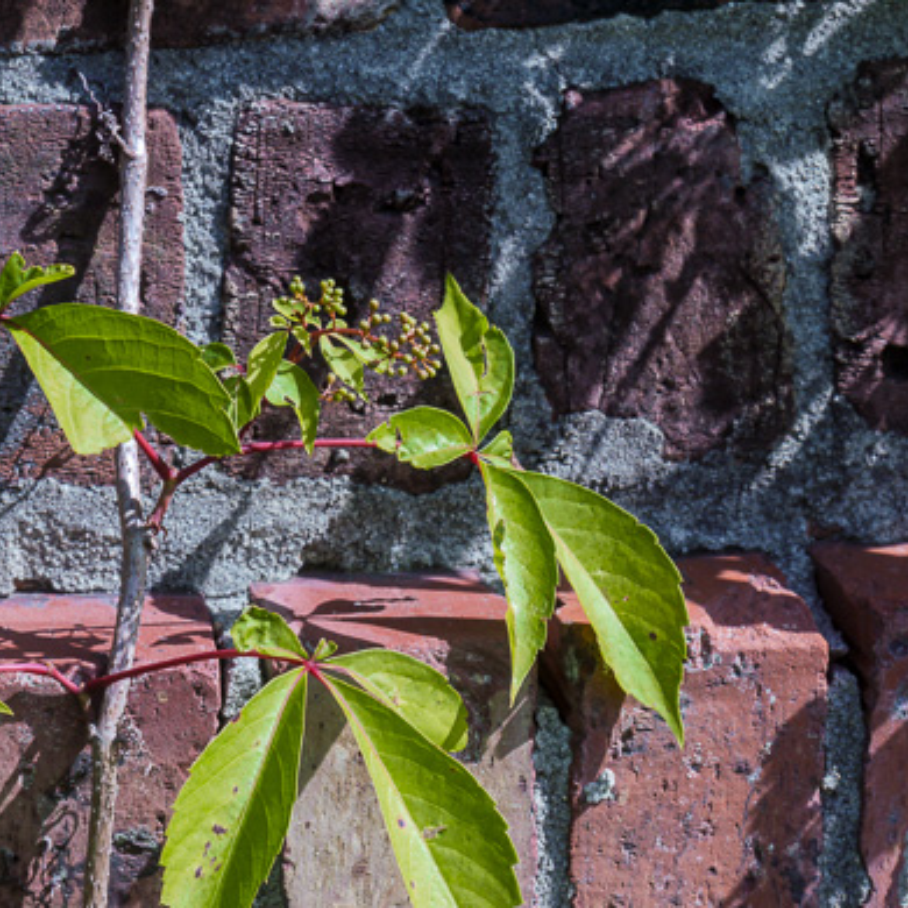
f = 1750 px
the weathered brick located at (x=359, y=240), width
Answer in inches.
2.8 in

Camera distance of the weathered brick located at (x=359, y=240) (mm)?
498 mm

